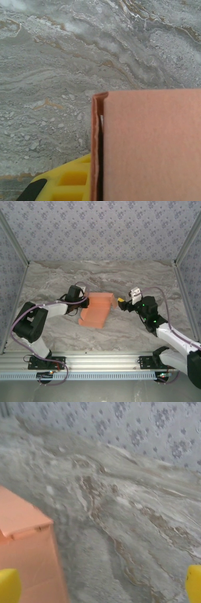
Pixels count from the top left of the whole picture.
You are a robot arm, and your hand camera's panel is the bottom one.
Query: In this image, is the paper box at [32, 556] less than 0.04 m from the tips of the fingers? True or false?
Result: false
